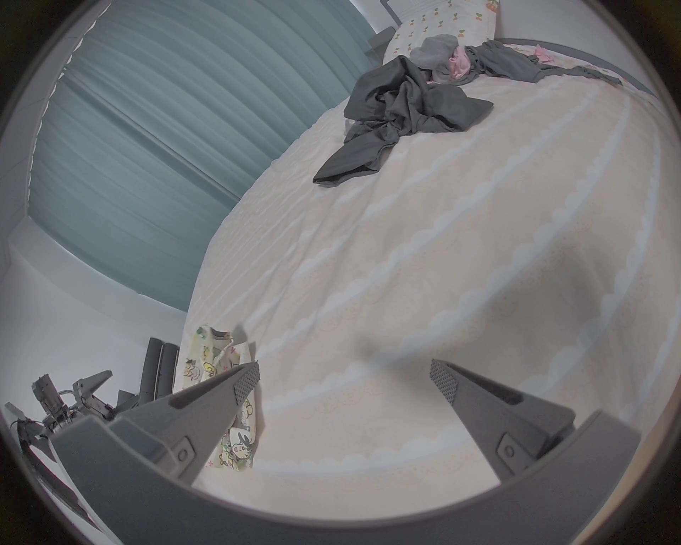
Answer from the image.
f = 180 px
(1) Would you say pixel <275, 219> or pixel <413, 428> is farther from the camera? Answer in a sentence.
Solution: Seen from the camera, of pixel <275, 219> and pixel <413, 428> the further one is pixel <275, 219>.
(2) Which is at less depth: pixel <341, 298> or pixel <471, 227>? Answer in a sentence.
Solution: In this photo, of pixel <341, 298> and pixel <471, 227>, the one closer to the camera is pixel <471, 227>.
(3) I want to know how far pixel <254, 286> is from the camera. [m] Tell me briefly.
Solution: The camera is separated from pixel <254, 286> by 0.357m.
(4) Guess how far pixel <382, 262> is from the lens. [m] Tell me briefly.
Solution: Measured from the camera, pixel <382, 262> is 0.188m away.
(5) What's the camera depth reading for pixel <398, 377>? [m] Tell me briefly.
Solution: From the lens, pixel <398, 377> is about 0.130m away.
